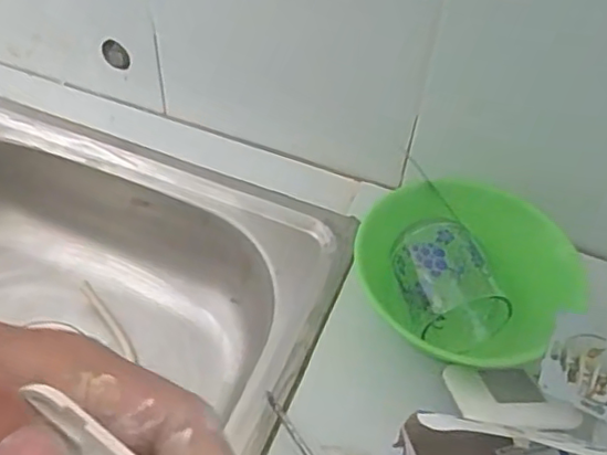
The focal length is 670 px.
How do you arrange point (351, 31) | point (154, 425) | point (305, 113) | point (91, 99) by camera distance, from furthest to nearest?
point (91, 99) → point (305, 113) → point (351, 31) → point (154, 425)

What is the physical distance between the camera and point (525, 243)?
54.4cm

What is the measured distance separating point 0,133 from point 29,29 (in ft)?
0.368

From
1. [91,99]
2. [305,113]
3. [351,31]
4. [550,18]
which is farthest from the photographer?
[91,99]

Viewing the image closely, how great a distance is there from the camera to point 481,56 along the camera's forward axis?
54.7 cm

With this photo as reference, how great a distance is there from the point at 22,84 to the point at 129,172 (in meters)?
0.202

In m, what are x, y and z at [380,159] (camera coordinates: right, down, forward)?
(0.073, -0.064, 0.632)

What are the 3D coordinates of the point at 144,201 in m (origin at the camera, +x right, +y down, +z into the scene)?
(-0.154, -0.025, 0.643)

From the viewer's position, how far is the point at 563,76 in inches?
21.01

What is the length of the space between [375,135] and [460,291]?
0.653ft

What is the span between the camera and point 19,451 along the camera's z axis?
148 millimetres

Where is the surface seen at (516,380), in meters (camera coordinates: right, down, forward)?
(0.159, 0.114, 0.500)

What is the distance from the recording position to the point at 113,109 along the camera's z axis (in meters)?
0.705

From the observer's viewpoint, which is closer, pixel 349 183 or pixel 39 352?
pixel 39 352

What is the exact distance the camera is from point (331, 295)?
543mm

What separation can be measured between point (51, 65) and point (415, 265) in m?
0.450

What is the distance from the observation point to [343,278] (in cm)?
54.2

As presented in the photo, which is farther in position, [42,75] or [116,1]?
[42,75]

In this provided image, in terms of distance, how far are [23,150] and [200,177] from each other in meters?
0.185

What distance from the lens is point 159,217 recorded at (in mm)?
639

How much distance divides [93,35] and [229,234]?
0.239 metres

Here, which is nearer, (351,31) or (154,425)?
(154,425)

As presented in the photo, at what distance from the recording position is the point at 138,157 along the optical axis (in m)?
0.640
